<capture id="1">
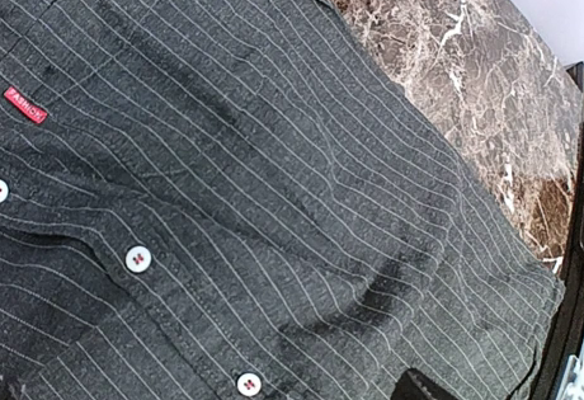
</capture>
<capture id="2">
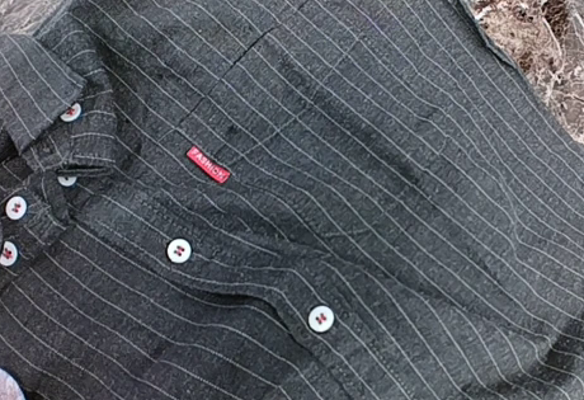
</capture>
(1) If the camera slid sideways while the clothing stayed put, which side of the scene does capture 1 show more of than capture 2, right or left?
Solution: right
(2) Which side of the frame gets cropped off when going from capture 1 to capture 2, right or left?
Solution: right
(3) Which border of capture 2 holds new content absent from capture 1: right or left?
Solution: left
